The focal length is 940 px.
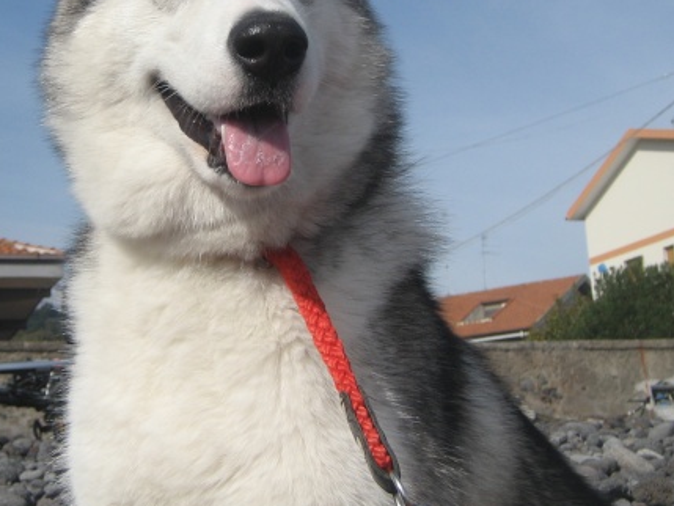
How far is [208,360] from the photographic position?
2195mm

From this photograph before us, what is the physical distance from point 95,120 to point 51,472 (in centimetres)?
444

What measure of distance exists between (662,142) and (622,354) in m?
31.6

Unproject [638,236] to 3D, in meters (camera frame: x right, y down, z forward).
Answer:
(12.84, -0.78, 42.30)

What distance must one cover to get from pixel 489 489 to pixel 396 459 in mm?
433

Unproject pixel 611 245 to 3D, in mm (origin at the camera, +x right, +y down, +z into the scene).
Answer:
(12257, -386, 44214)

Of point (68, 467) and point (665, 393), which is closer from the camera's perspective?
point (68, 467)

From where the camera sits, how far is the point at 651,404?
35.3 ft

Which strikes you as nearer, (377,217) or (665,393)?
(377,217)

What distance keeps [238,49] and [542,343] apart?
9156 millimetres

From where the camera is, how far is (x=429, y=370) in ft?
8.02

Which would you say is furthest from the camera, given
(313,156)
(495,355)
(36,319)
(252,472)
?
(36,319)

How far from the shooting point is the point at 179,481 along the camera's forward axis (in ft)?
6.79

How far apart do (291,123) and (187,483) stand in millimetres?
938

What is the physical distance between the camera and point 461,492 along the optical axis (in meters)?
2.38

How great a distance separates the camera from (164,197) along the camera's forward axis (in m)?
2.43

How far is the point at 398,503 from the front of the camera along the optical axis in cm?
204

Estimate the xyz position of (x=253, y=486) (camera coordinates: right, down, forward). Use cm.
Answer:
(-18, 50, 205)

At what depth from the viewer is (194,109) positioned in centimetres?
242

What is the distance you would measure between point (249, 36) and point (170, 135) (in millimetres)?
368

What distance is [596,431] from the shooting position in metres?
9.20

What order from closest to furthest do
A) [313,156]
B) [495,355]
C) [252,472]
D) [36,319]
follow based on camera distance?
[252,472]
[313,156]
[495,355]
[36,319]
